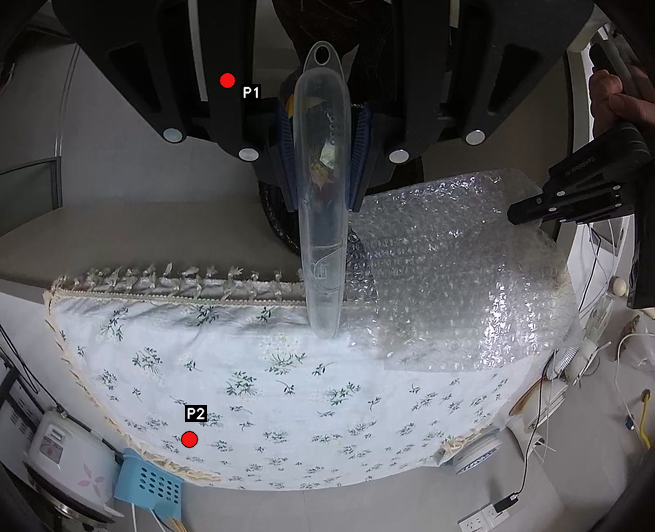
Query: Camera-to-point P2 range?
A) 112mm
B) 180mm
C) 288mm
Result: C) 288mm
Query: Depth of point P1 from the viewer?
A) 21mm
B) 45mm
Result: B) 45mm
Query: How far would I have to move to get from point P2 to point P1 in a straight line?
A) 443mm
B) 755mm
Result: A) 443mm
